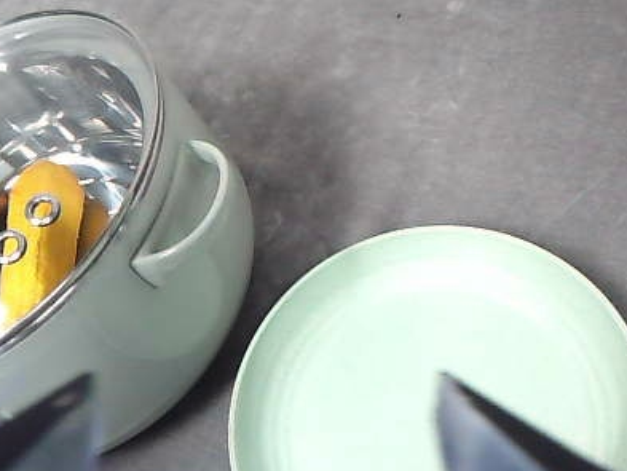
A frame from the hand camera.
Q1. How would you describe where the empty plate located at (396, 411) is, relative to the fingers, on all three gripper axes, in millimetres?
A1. right 67 mm, down 140 mm, forward 203 mm

